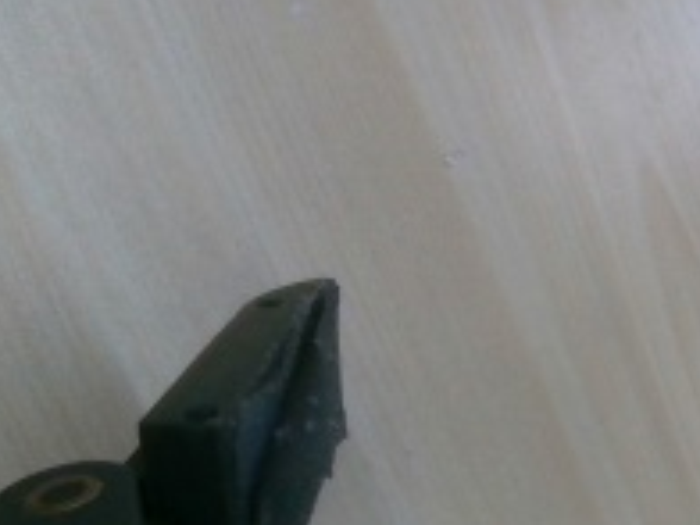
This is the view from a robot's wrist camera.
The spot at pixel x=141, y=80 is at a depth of 15 cm.
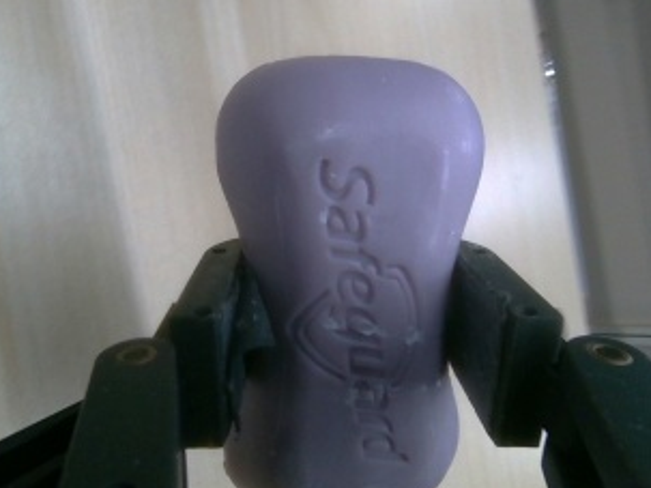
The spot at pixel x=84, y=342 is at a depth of 14 cm.
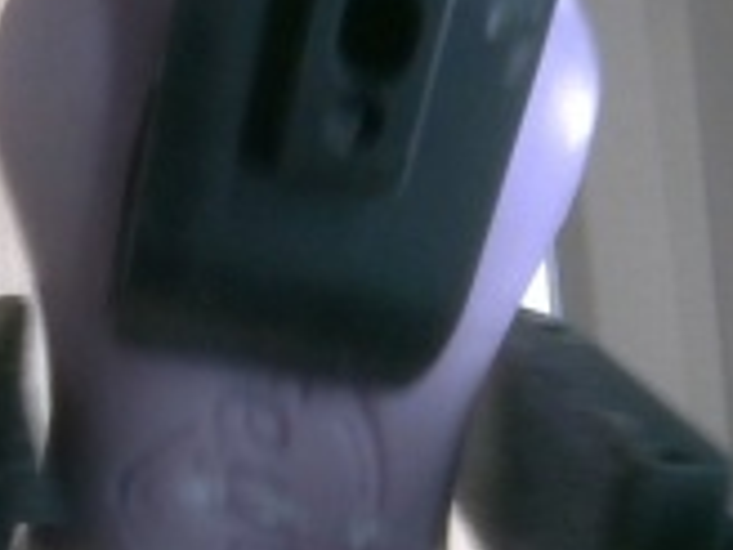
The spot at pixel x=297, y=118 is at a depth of 7 cm.
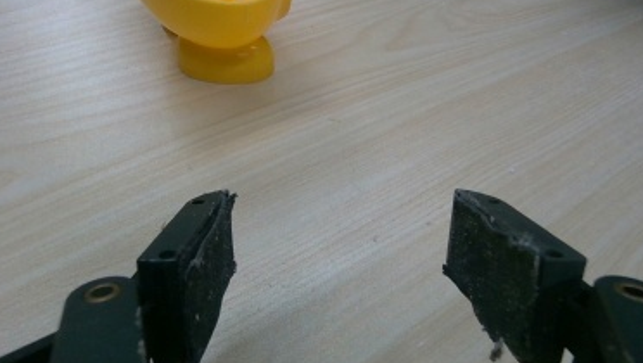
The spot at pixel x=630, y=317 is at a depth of 6 cm.
